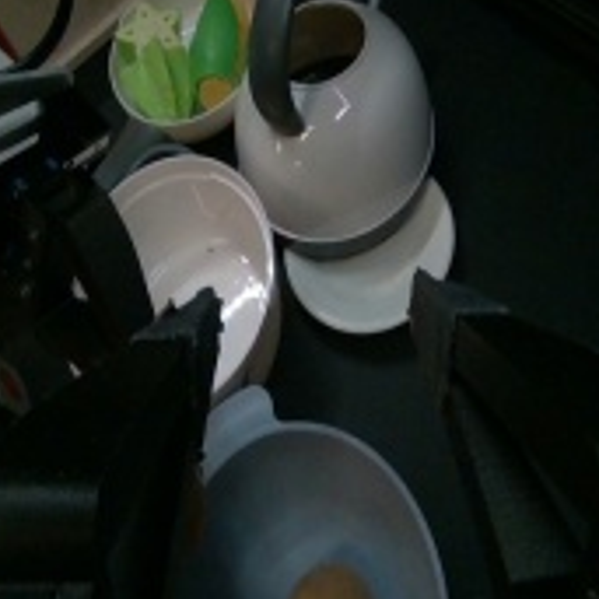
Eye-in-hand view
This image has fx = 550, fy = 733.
**Question:** how far is it the empty white bowl at column 190, row 243 to the surface at column 274, row 436
(Unit: inches) Number only.
**Answer:** 5.5

**Question:** Is it the grey kettle at column 327, row 92 or the empty white bowl at column 190, row 243 that's farther from the camera?
**Answer:** empty white bowl

**Question:** How far does the surface at column 229, row 390 lie from the point of view of this shot in inches? Number only.
**Answer:** 11.1

**Question:** What is the depth value of the surface at column 253, row 141 in inches? Number only.
**Answer:** 12.9

**Question:** Could you estimate how far the surface at column 271, row 201 is from the camera in inches? Number only.
**Answer:** 13.1

**Question:** Compared with the surface at column 436, row 71, is the surface at column 274, row 436 closer to the camera? Answer yes or no.
**Answer:** yes

**Question:** depth from camera for the surface at column 215, row 183
(Unit: inches) Number only.
**Answer:** 13.2

**Question:** Give the depth of the surface at column 222, row 71 relative to the camera. (Unit: inches) Number only.
**Answer:** 15.3

